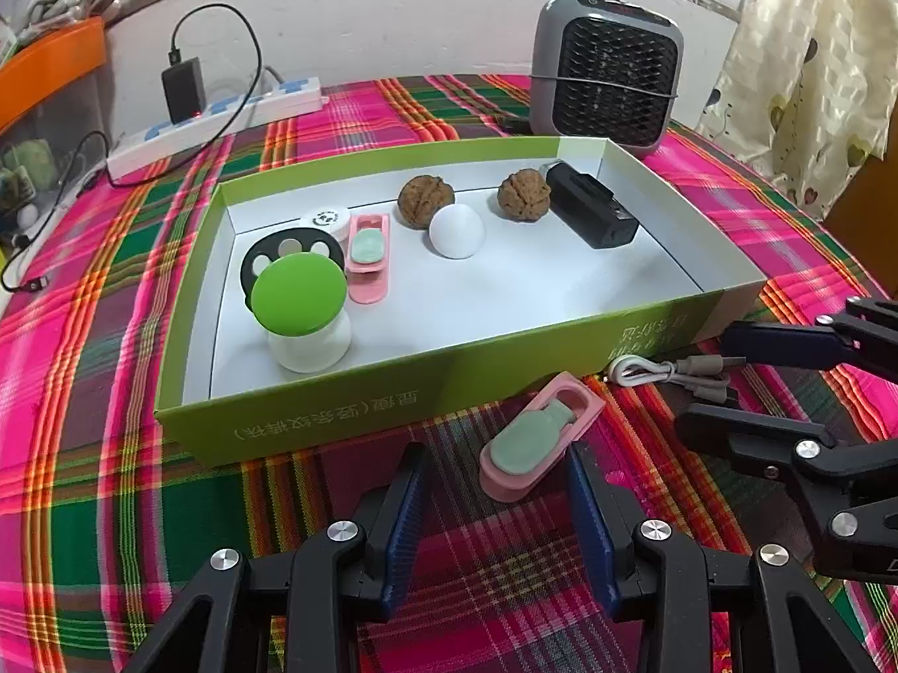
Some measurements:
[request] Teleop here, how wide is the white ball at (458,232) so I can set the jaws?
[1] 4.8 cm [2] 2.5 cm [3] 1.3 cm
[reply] 2
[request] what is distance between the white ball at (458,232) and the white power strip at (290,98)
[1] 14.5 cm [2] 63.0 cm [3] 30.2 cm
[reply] 3
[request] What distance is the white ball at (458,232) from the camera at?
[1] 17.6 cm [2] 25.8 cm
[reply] 1
